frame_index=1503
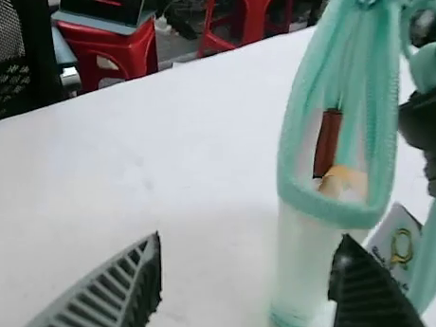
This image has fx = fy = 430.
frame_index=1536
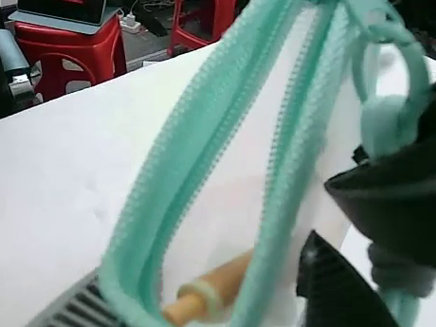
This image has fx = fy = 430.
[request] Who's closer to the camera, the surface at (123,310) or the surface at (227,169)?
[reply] the surface at (123,310)
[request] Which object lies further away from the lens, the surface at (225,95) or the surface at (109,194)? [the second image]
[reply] the surface at (109,194)
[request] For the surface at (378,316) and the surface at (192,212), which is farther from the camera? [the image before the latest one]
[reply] the surface at (192,212)
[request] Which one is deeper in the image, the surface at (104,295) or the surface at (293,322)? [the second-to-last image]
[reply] the surface at (293,322)
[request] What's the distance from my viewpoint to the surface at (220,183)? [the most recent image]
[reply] 0.363 metres
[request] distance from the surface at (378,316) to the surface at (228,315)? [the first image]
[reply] 0.204 metres
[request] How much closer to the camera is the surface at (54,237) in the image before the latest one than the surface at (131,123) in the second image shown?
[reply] 0.081 metres
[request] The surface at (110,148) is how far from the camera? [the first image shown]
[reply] 0.391 metres
